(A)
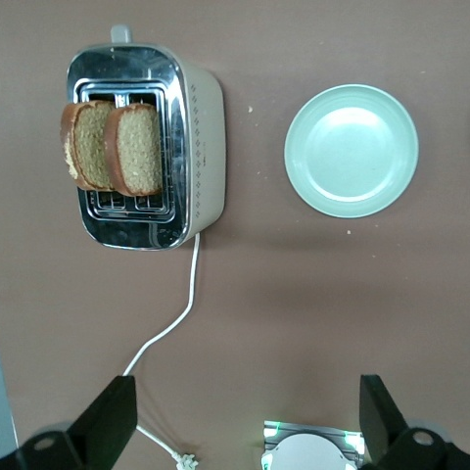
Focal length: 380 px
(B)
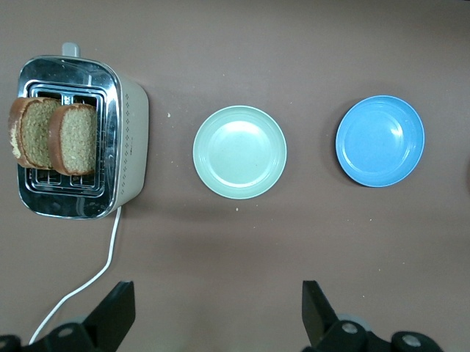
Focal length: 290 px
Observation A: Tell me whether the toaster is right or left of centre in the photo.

left

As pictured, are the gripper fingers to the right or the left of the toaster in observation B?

right

